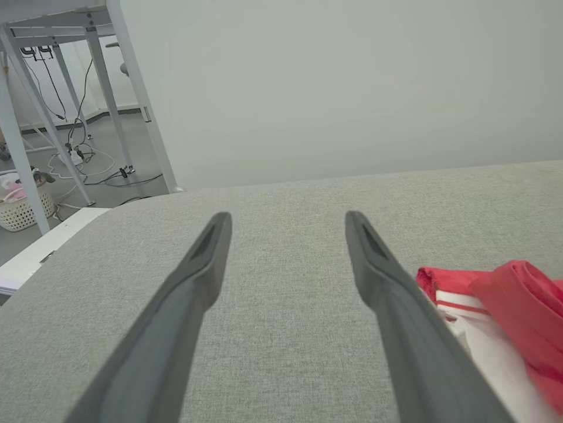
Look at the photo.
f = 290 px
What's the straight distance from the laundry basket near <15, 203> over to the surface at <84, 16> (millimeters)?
Estimated: 804 millimeters.
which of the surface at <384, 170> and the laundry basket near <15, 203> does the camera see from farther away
I'd go with the laundry basket near <15, 203>.
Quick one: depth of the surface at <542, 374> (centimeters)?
I'd say 16.3 centimeters.
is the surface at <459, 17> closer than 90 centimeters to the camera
Yes
